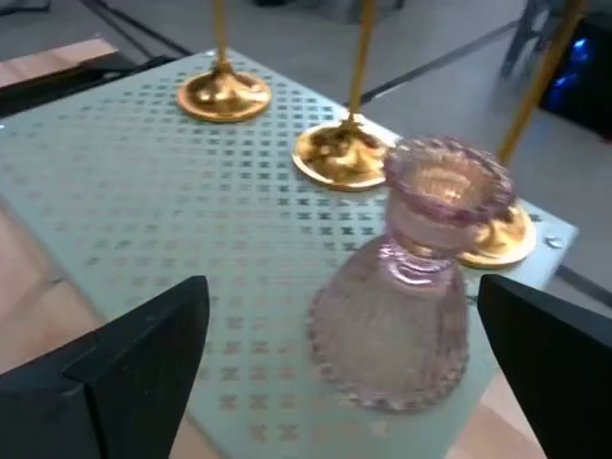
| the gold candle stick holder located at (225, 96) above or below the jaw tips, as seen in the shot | above |
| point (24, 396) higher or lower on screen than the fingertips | lower |
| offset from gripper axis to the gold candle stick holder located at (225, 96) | left 3in, up 2in |
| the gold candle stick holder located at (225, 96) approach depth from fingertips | 8in |
